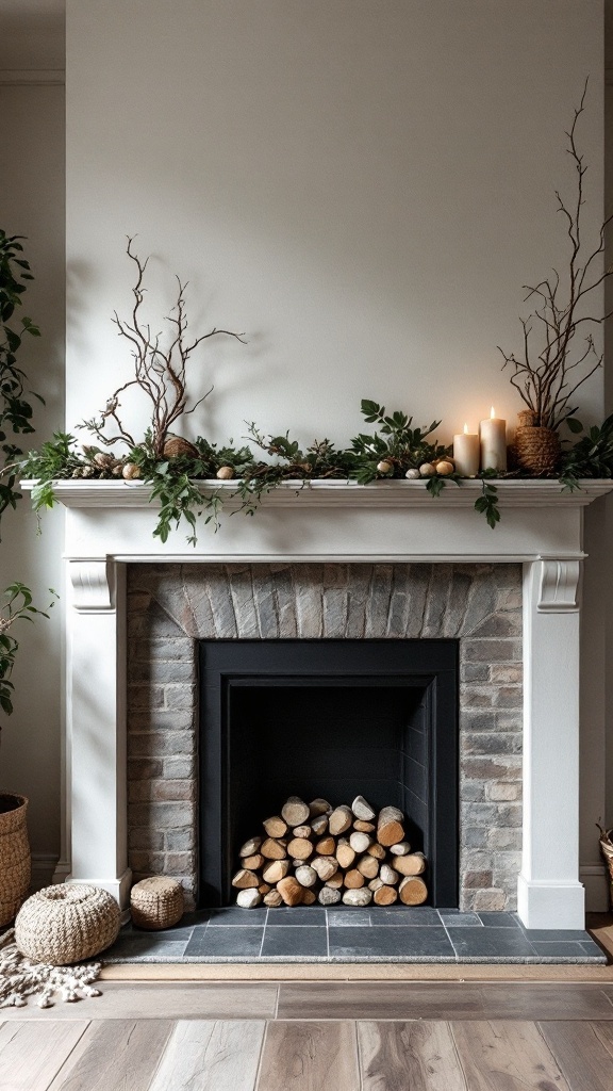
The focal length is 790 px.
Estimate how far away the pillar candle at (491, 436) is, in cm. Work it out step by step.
Edges: (492, 407), (493, 472)
Actual span ≈ 19.9 cm
Span in pixels = sqrt((493 - 492)^2 + (472 - 407)^2) = 65 px
Depth = focal length * actual span / span in pixels = 790 * 19.9 / 65 = 241.9 cm
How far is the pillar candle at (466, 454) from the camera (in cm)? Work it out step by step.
Edges: (465, 424), (465, 477)
Actual span ≈ 16.1 cm
Span in pixels = 477 - 424 = 53 px
Depth = focal length * actual span / span in pixels = 790 * 16.1 / 53 = 240.0 cm
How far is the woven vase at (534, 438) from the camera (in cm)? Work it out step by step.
Edges: (533, 411), (533, 475)
Actual span ≈ 19.5 cm
Span in pixels = 475 - 411 = 64 px
Depth = focal length * actual span / span in pixels = 790 * 19.5 / 64 = 240.7 cm
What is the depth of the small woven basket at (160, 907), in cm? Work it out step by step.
Edges: (157, 876), (157, 931)
Actual span ≈ 16.7 cm
Span in pixels = 931 - 876 = 55 px
Depth = focal length * actual span / span in pixels = 790 * 16.7 / 55 = 239.9 cm
